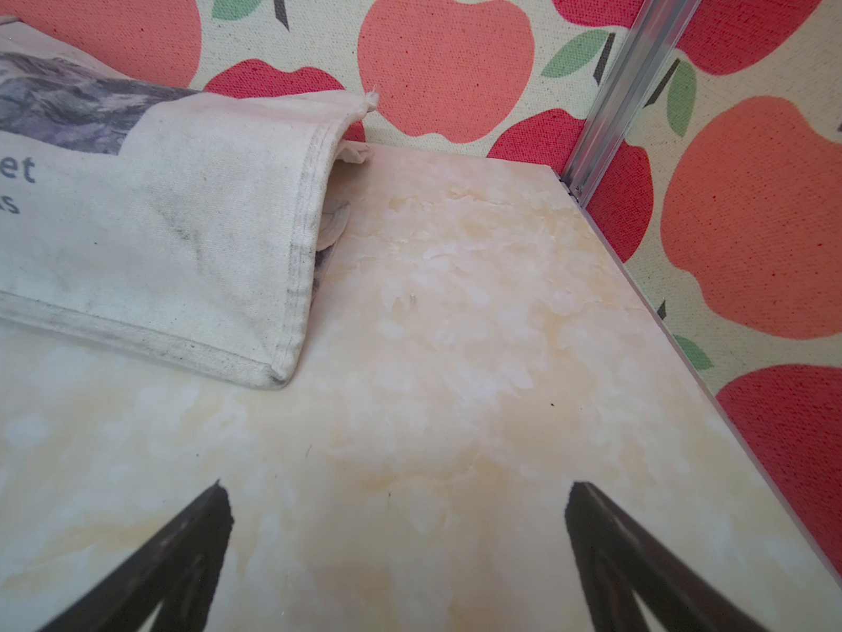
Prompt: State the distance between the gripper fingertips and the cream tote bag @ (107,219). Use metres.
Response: 0.178

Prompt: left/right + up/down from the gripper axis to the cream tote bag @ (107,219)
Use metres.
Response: left 0.136, then up 0.045

